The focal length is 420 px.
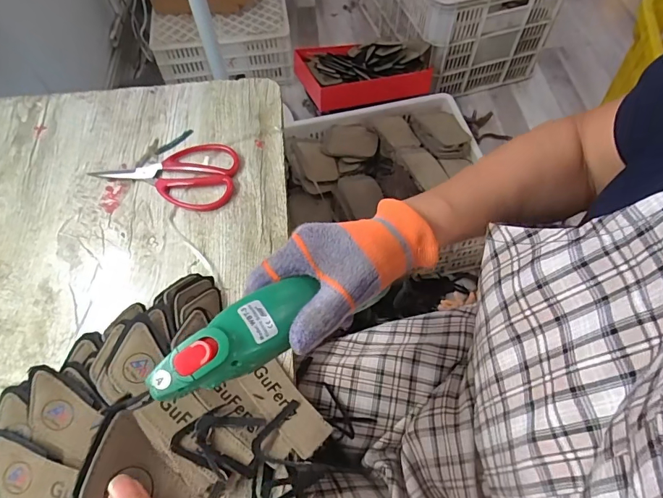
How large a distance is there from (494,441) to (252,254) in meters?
0.307

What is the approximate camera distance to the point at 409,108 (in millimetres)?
1081

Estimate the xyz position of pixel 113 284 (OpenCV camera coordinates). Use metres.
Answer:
(-0.245, 0.039, 0.466)

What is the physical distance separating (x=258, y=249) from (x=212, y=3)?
1.139 meters

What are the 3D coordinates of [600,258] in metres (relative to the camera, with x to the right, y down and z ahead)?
(0.144, 0.005, 0.223)

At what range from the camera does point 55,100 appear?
62.0cm

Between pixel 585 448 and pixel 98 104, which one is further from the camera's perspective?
pixel 98 104

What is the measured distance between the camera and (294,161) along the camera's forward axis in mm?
1008

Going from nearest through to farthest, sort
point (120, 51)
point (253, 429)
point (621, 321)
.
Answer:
point (621, 321) → point (253, 429) → point (120, 51)

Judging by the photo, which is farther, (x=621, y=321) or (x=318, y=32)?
(x=318, y=32)

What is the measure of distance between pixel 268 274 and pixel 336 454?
24.6cm

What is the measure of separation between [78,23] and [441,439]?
1.660m

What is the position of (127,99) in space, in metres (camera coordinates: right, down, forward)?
(-0.302, -0.222, 0.617)

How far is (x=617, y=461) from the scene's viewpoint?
17.3 cm

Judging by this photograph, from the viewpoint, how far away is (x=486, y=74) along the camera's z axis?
1.327 meters

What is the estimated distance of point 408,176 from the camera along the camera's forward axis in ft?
2.994

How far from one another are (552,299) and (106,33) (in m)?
1.704

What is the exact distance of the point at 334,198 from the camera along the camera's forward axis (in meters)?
0.987

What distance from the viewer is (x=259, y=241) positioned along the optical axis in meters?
0.484

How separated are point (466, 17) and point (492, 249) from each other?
1048mm

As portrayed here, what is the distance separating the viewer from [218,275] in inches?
18.15

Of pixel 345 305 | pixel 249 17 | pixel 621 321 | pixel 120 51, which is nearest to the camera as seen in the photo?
pixel 621 321

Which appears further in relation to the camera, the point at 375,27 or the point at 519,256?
the point at 375,27
